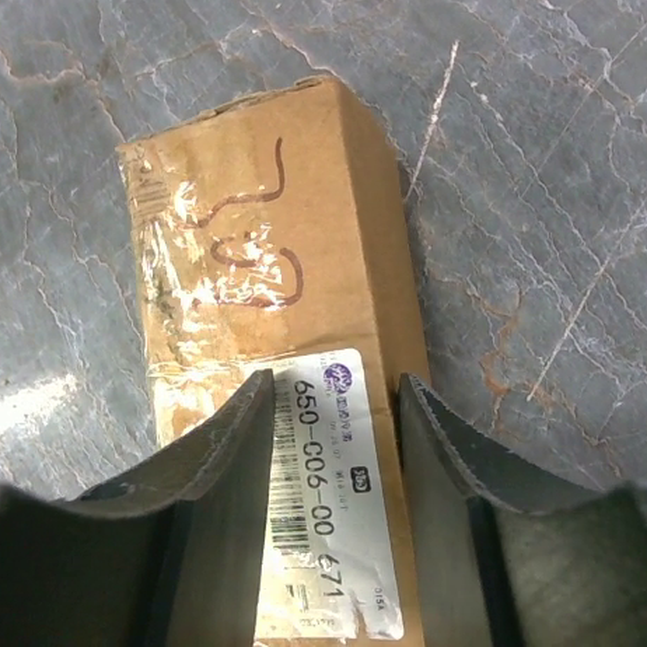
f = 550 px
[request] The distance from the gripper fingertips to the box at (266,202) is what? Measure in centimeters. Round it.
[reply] 5
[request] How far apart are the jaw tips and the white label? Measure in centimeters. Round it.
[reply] 5
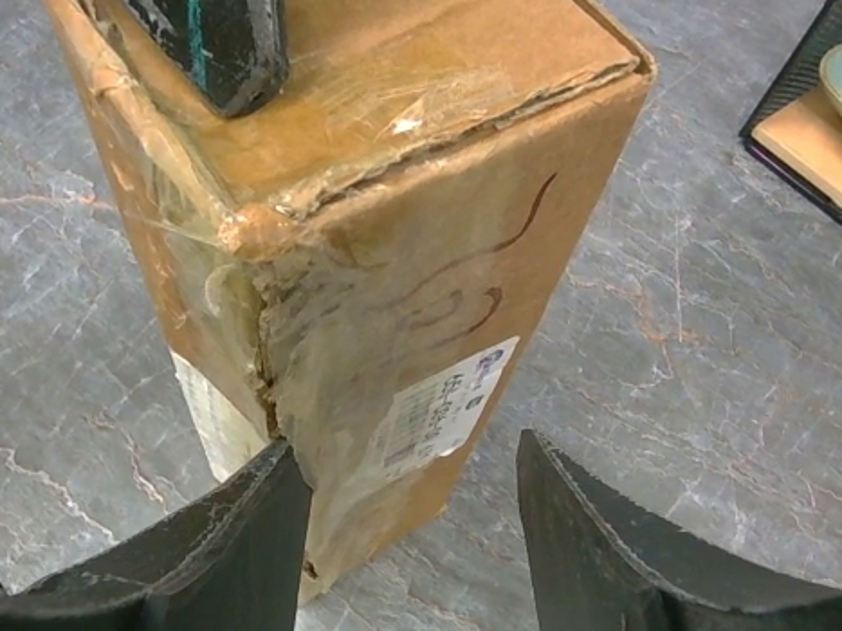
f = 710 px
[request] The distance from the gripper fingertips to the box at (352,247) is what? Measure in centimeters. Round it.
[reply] 6
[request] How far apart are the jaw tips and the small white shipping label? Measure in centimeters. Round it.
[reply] 3
